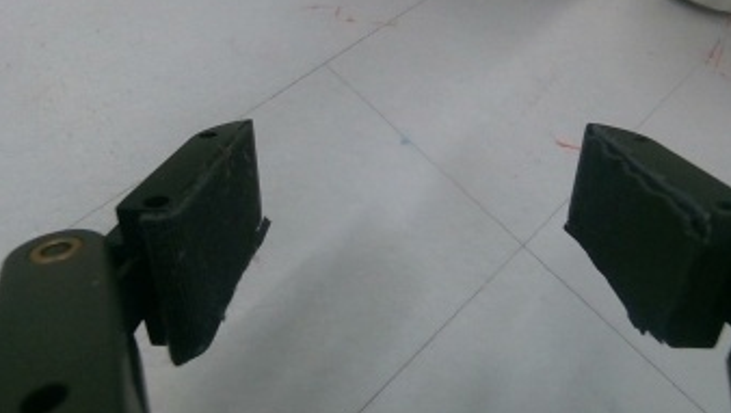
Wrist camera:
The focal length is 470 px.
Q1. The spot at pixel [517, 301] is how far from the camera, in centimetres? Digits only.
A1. 13.1

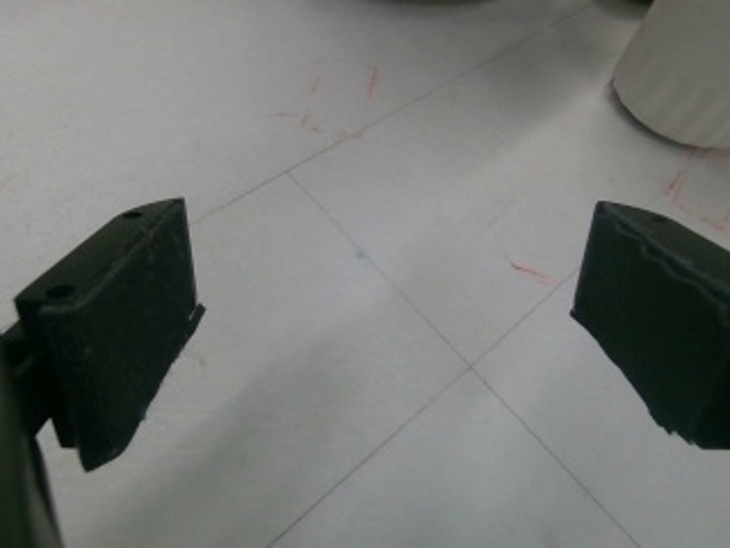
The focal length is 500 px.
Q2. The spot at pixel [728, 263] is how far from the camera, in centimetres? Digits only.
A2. 7.5

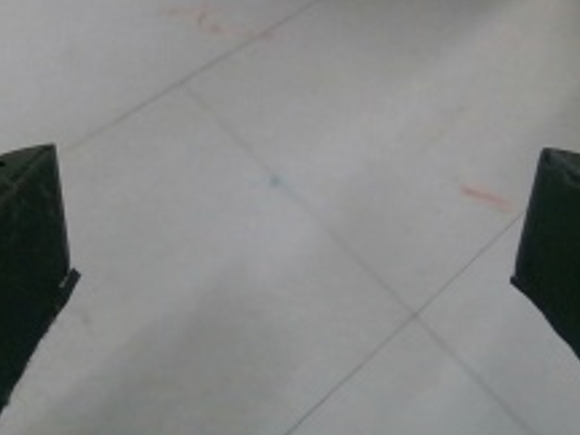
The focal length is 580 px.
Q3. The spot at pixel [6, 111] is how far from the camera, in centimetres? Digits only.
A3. 15.6

